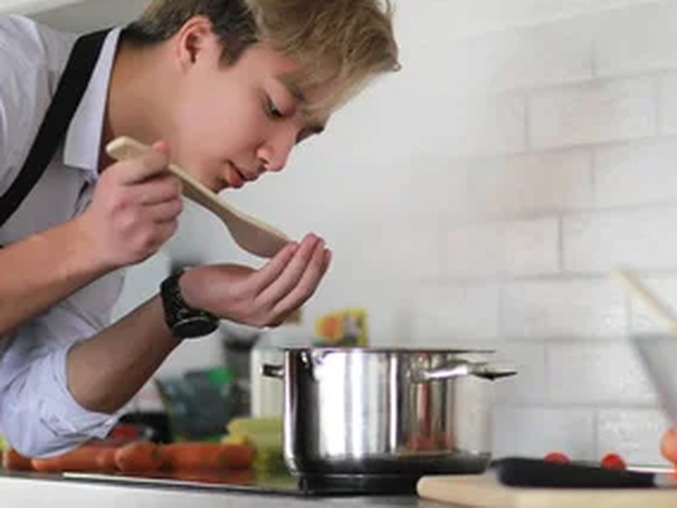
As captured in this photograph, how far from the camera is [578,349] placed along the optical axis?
3244mm

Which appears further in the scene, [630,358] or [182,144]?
[630,358]

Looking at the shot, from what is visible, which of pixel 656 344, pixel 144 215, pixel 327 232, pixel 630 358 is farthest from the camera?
pixel 327 232

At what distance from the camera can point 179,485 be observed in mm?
2846

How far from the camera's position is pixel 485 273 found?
3.46m

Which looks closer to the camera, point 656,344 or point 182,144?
point 656,344

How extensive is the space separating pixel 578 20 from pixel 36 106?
1080 mm

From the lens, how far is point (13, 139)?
2484mm

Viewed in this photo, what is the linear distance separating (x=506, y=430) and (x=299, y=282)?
0.87 m

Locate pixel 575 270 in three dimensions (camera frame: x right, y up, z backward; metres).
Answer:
(0.38, -0.03, -3.26)

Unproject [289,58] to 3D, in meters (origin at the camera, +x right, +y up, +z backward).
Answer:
(-0.06, 0.25, -2.62)

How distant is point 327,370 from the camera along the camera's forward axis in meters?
2.66

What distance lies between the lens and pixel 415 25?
3.62 meters

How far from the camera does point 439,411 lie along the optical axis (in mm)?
2696

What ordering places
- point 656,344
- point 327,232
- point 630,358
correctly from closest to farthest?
point 656,344 < point 630,358 < point 327,232

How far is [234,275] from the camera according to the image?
2.71 meters

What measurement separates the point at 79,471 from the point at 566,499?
1.29 metres

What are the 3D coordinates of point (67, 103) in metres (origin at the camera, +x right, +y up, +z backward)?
(-0.33, 0.19, -2.57)

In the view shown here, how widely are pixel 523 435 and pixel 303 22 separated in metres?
1.01

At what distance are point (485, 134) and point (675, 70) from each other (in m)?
0.48

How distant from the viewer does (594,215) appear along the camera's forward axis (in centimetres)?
322

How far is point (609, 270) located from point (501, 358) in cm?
30

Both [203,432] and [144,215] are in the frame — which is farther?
[203,432]
